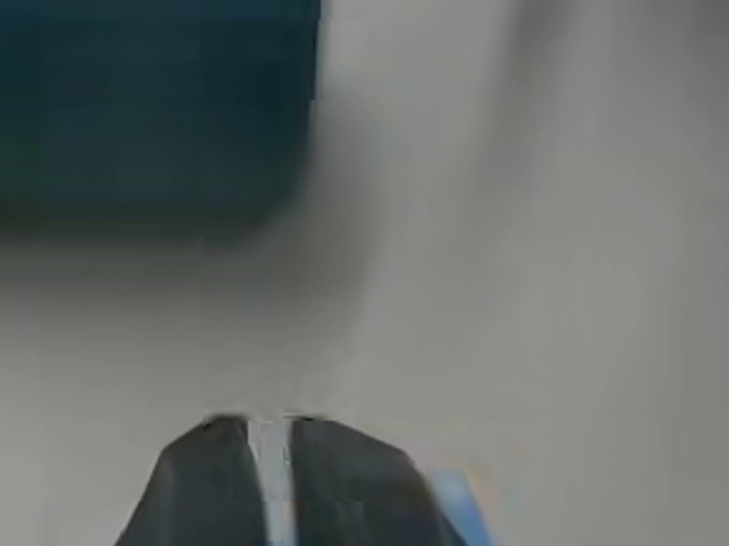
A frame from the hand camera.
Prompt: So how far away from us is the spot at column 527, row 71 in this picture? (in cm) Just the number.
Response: 26.7

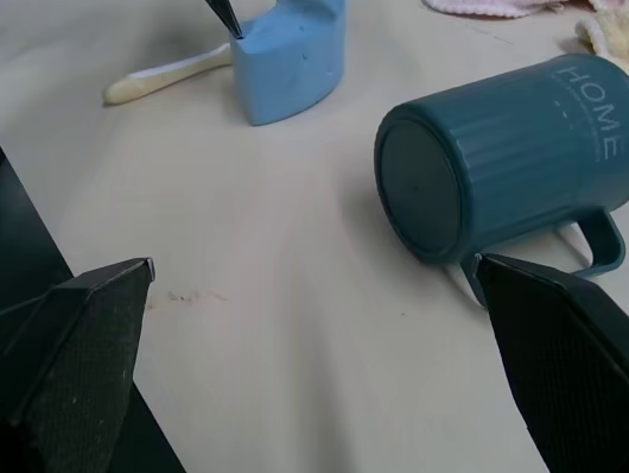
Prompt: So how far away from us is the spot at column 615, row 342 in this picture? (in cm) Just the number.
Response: 6.3

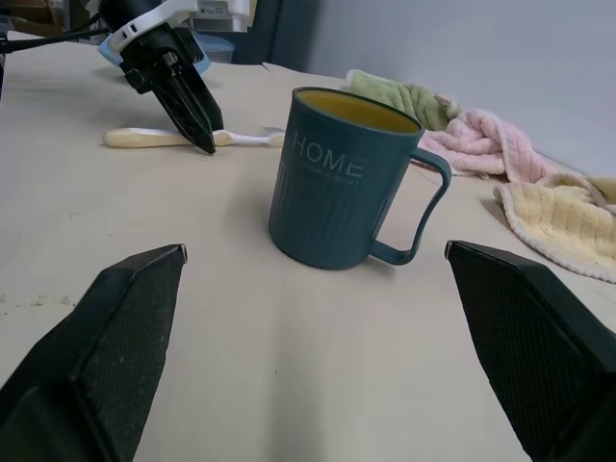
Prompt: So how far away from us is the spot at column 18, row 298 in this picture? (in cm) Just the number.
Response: 17.0

